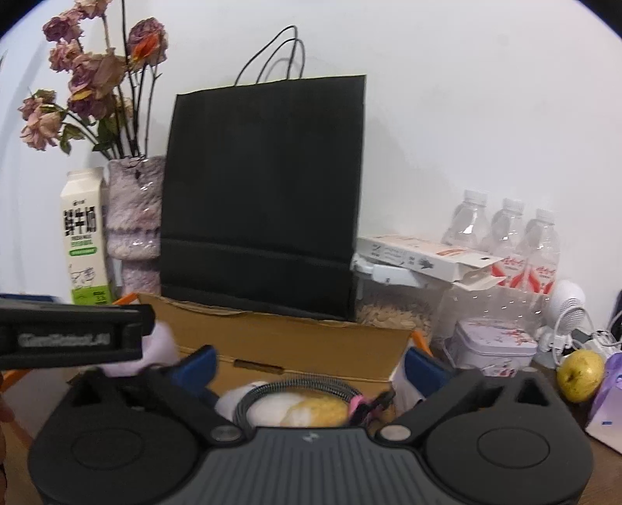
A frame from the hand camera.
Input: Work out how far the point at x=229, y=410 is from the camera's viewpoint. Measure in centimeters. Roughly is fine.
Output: That's 19 centimeters.
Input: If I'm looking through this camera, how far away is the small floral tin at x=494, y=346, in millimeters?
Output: The depth is 271 millimeters.
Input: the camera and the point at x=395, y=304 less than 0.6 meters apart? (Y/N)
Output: Y
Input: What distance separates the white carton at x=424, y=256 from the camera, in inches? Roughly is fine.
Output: Approximately 11 inches.
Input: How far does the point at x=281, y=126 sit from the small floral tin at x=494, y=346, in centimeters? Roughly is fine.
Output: Roughly 34 centimeters in a straight line.
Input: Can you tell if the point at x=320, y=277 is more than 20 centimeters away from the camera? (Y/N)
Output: Y
